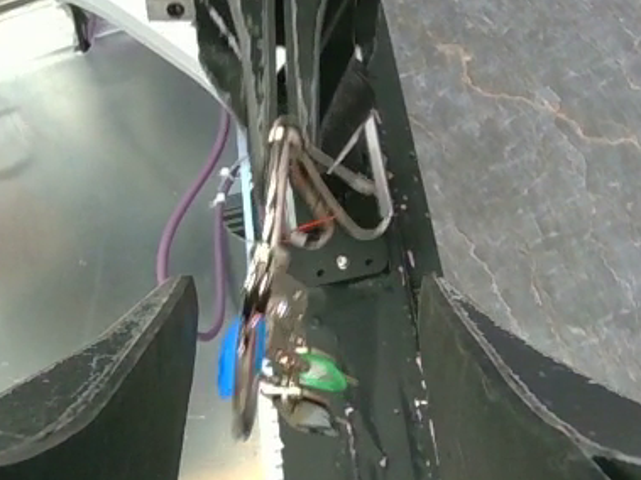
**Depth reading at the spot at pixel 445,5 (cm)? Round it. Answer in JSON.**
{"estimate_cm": 69}

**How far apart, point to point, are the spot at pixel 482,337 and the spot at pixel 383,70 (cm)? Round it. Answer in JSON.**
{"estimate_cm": 59}

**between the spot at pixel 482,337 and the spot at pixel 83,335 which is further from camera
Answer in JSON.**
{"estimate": "spot at pixel 83,335"}

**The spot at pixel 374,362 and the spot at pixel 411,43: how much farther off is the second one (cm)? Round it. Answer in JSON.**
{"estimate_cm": 13}

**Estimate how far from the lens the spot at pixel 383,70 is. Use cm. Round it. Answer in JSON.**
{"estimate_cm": 68}

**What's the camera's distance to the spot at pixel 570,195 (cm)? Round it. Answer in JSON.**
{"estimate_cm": 57}

